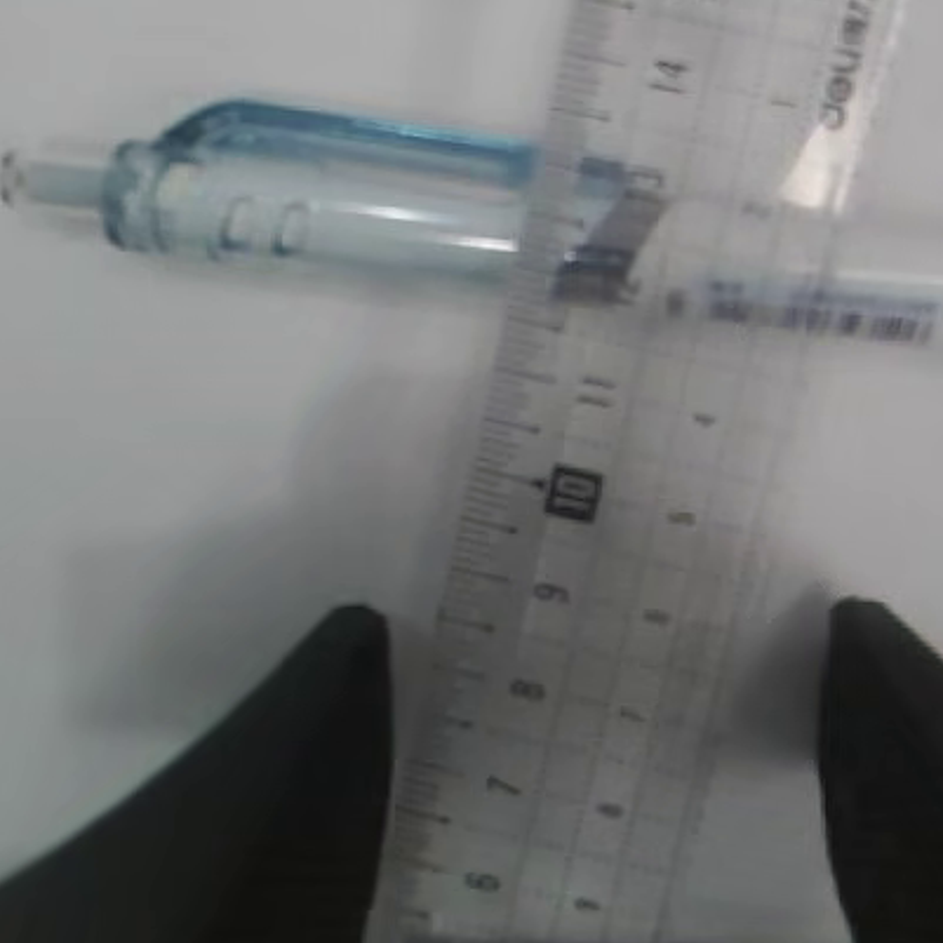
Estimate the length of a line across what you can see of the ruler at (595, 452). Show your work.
Actual size ≈ 2.9 cm
Opposite edges: (482, 427), (767, 492)
Apparent size = √((767 − 482)² + (492 − 427)²) = 292 px
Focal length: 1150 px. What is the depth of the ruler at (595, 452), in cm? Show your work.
Distance from the camera = focal length × actual size / apparent size = 1150 × 2.9 / 292 = 11.4 cm
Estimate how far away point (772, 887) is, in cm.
12.3
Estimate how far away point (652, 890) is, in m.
0.122
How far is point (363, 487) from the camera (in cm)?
12.0
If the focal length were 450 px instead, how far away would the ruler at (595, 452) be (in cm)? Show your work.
Distance from the camera = focal length × actual size / apparent size = 450 × 2.9 / 292 = 4.5 cm
